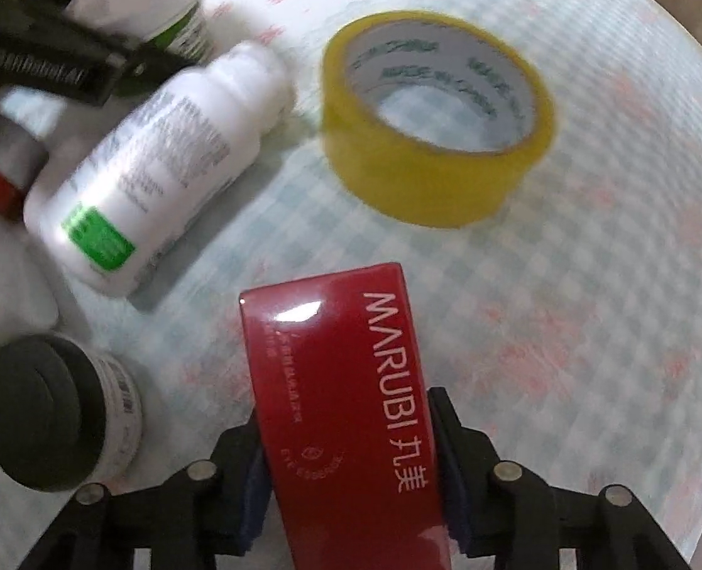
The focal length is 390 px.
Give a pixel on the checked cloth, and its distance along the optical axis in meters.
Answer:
[634,279], 0.147 meters

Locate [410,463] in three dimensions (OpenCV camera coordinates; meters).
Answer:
(0.014, 0.042, 0.084)

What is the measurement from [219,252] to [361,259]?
5.1cm

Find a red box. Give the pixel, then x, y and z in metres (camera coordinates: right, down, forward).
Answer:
(351, 455), at (0.000, 0.040, 0.085)

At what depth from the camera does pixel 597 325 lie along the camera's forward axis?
13.9 centimetres

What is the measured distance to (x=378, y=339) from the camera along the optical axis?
89mm

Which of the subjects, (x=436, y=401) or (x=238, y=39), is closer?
(x=436, y=401)

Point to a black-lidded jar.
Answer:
[43, 405]

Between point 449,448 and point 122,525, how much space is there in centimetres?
7.9

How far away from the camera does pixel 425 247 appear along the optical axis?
0.461 ft

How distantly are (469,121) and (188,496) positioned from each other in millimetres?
177

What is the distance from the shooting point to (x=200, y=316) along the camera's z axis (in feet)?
0.416

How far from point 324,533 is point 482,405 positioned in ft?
0.236

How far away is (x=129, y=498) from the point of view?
0.224ft

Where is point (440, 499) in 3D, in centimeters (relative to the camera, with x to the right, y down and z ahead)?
(2.2, 5.2, 8.2)

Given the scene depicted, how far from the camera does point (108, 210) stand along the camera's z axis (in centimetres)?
10.5

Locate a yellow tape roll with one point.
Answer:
[436, 122]

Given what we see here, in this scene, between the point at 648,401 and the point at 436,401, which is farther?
the point at 648,401

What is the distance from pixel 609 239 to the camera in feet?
0.498

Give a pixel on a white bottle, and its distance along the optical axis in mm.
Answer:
[156,166], 112 mm

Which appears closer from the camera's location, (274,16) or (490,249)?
(490,249)

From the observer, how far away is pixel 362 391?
0.287ft
